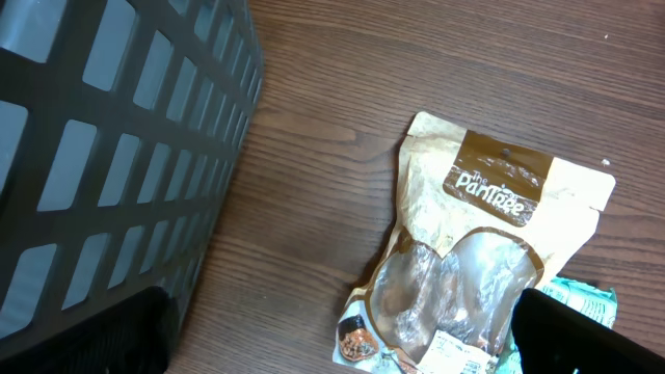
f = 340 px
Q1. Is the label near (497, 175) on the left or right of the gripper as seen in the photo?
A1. Right

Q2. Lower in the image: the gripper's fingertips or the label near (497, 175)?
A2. The gripper's fingertips

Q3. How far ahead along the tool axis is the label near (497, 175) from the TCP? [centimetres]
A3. 16.9cm

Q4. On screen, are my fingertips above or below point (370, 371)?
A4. Above

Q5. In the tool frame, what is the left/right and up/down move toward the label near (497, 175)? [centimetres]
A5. Right by 12.8cm, down by 3.4cm

